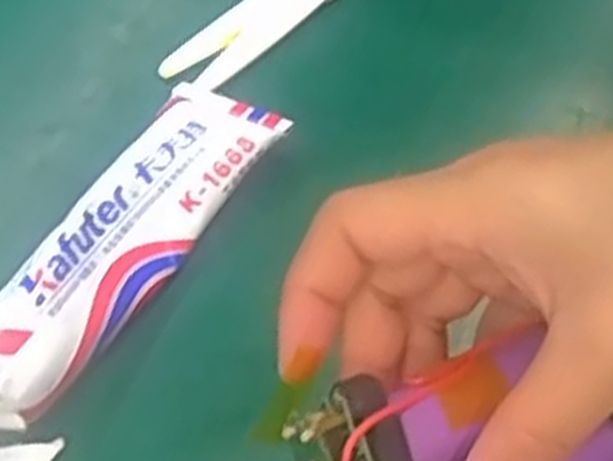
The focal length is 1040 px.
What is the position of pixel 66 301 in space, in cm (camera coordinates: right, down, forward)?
(-7.2, 2.1, 33.7)

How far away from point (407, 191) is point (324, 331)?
41 mm

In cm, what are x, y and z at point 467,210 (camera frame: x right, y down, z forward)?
(3.7, -0.4, 23.8)

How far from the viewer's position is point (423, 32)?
0.41 meters

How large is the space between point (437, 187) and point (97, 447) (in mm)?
150

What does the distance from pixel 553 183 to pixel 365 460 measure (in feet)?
0.25

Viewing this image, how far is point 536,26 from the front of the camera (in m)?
0.41

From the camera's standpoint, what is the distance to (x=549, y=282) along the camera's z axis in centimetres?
23.2

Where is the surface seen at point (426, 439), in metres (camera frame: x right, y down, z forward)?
(0.030, 0.050, 0.256)

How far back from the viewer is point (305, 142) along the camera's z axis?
39.2 cm

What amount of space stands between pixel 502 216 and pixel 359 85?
0.596 feet

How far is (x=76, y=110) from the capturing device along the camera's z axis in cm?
40.6

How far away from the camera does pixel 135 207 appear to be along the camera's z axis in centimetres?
35.7

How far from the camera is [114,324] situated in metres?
0.35

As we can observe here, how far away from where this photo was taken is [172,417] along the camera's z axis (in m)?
0.34

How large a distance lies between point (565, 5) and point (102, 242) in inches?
8.26

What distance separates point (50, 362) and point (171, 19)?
16.0cm

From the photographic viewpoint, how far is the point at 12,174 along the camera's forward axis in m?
0.39
